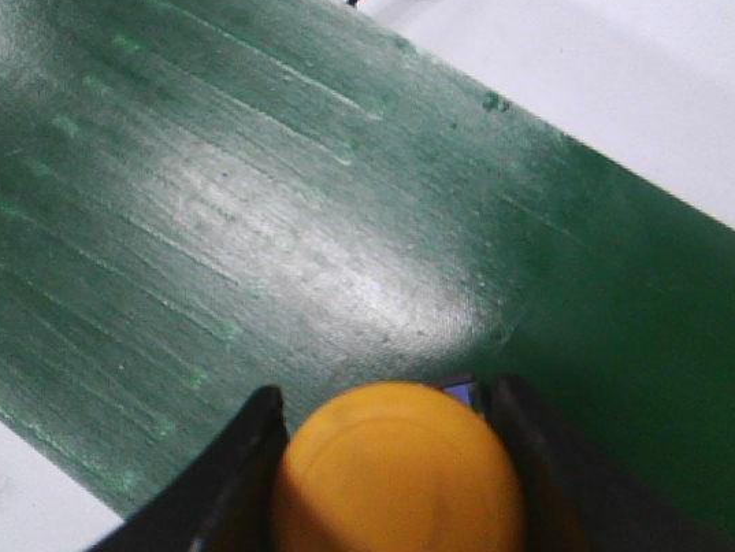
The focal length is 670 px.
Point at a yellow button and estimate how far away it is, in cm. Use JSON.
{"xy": [397, 500], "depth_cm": 8.9}
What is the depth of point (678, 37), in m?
0.256
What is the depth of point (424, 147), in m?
0.180
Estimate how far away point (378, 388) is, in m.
0.100
